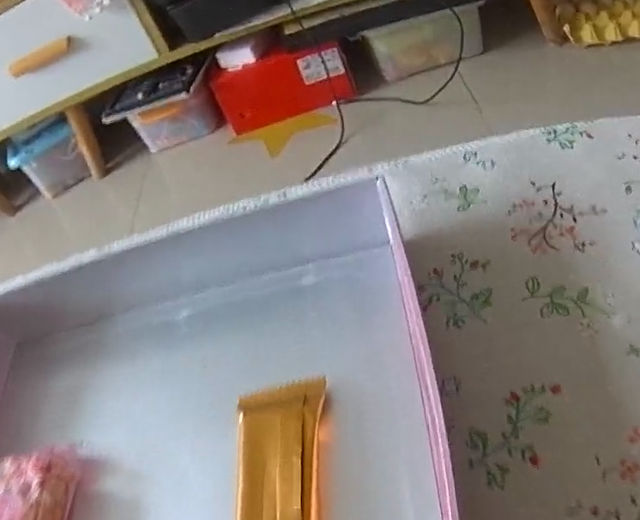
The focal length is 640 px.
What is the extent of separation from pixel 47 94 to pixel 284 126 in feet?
1.347

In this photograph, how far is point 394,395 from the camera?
272 mm

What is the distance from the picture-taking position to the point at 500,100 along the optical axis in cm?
97.1

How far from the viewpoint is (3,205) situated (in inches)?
47.03

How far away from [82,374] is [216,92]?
805 mm

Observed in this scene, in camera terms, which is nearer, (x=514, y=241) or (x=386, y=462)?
(x=386, y=462)

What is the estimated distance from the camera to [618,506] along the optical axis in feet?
0.683

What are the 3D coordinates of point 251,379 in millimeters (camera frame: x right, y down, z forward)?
(-32, 57, 299)

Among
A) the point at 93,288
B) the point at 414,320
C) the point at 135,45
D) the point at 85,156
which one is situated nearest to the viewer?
the point at 414,320

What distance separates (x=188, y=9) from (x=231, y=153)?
26.7cm

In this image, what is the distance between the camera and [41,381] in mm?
339

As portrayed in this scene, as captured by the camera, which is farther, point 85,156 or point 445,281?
point 85,156

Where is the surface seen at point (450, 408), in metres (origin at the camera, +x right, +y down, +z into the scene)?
(0.056, 0.060, 0.261)

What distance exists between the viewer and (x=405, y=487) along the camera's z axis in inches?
9.45

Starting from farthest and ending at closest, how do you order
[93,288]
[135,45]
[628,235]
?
[135,45]
[93,288]
[628,235]

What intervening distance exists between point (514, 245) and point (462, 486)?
0.132 m

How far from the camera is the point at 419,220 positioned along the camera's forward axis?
0.346 m

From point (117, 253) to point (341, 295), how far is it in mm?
121

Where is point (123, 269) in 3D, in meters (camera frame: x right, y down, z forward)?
(-0.106, 0.003, 0.339)

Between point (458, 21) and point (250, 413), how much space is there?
36.12 inches

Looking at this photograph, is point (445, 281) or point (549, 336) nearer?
point (549, 336)

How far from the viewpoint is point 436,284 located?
0.311 meters

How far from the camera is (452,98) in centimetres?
100.9
